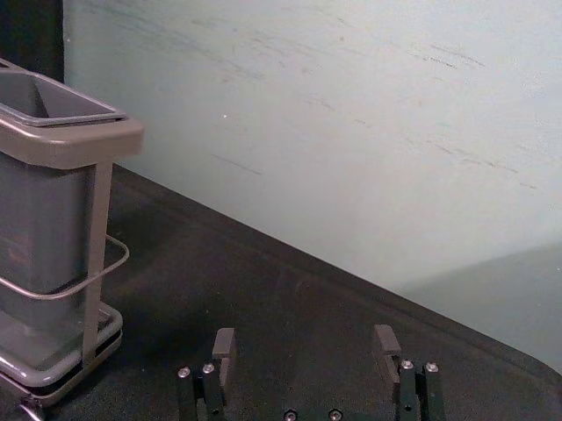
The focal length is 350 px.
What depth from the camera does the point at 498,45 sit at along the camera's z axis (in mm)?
534

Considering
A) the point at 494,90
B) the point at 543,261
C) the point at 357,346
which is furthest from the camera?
the point at 543,261

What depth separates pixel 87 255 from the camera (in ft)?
0.607

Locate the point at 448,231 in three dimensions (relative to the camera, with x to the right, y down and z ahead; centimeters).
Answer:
(32.4, 4.0, 66.4)

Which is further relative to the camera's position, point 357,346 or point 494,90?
point 494,90

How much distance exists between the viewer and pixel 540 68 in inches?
20.77

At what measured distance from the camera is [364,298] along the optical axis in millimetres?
388

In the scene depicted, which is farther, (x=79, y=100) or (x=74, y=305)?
(x=74, y=305)

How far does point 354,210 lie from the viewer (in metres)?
0.711

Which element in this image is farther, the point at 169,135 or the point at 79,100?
the point at 169,135

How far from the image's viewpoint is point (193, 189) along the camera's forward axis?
81.8 cm

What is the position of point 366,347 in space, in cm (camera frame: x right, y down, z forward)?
(8.3, 13.1, 33.0)

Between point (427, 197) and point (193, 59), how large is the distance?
1.768 ft

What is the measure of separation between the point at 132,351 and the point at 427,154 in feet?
1.860

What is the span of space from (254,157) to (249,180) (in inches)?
2.10

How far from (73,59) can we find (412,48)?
2.403 ft

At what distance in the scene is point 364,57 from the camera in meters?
0.603

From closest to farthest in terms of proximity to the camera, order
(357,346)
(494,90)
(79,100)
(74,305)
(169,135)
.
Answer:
1. (79,100)
2. (74,305)
3. (357,346)
4. (494,90)
5. (169,135)

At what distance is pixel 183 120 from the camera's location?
0.759 metres

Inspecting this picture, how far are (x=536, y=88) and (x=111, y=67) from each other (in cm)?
82.0

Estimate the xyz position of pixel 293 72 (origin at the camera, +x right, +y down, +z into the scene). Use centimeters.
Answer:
(2.5, -26.2, 65.0)

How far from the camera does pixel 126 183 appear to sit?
0.446 meters

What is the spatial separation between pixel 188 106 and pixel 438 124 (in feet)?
1.643
